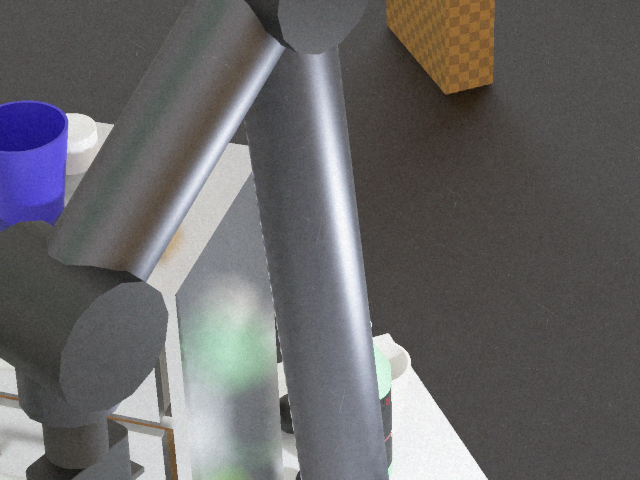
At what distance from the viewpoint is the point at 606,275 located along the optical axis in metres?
3.59

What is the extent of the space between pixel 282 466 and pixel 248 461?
0.12 m

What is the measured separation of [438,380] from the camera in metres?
3.38

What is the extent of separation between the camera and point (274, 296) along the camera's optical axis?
1.63 meters

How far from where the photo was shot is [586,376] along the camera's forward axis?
11.069ft

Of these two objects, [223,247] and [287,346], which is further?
[223,247]

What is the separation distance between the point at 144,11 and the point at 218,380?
2.57 metres

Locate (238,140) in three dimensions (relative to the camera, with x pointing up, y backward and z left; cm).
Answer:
(19.0, -396.8, 15.5)

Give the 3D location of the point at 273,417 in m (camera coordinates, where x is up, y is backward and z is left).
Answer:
(-0.178, -2.088, 0.047)

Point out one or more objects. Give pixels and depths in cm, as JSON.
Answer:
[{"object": "cup", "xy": [32, 161], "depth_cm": 178.4}]

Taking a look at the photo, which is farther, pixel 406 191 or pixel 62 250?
pixel 406 191

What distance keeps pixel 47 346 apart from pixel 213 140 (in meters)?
0.18

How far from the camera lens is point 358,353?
166.0 cm

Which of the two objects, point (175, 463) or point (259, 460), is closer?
point (175, 463)

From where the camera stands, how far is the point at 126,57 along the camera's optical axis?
422.9 centimetres

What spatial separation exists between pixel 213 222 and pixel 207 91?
428 mm

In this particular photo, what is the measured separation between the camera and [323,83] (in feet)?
4.88

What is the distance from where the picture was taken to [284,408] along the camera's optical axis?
222.4cm
